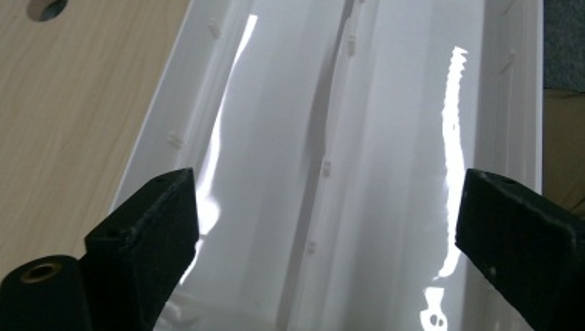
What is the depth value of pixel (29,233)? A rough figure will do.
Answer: 0.30 metres
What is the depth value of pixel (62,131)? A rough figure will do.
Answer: 0.33 metres
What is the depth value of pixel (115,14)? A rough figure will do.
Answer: 0.36 metres
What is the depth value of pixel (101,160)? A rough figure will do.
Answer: 0.31 metres
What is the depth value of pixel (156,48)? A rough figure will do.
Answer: 0.34 metres
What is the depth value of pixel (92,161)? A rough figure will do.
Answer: 0.31 metres
